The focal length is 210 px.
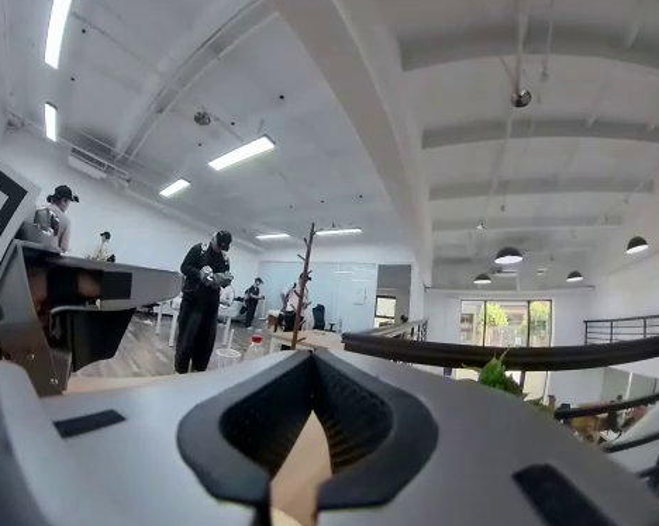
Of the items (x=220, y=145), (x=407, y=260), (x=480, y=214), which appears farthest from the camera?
(x=407, y=260)

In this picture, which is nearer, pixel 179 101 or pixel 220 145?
pixel 179 101

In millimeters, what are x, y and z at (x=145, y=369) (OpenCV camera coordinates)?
(-2110, 1301, 1853)

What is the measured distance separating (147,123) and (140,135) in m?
0.495

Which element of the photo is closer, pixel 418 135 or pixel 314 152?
pixel 418 135

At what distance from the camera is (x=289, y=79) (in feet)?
6.978

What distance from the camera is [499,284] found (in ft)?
19.448

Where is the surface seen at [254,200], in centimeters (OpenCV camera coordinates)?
(-212.2, -176.8, 560.8)

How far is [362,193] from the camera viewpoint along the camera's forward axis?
479.0 cm

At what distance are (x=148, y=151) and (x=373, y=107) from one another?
5.129 m

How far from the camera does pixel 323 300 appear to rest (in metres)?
6.387

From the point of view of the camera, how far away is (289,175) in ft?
14.200

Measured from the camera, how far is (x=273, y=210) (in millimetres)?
6152

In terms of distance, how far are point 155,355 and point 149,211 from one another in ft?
13.446

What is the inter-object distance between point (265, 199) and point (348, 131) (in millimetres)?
3274

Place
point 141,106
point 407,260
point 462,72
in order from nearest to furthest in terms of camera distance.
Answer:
point 462,72 < point 141,106 < point 407,260

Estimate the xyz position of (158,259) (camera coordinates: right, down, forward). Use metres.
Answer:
(-4.633, -0.028, 4.755)

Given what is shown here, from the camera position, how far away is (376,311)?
5908 mm

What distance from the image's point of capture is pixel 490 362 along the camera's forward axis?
396mm

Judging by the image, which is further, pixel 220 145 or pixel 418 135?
pixel 220 145

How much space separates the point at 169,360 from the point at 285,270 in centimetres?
426.9

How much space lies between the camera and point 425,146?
2977mm

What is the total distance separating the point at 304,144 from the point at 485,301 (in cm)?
672.9
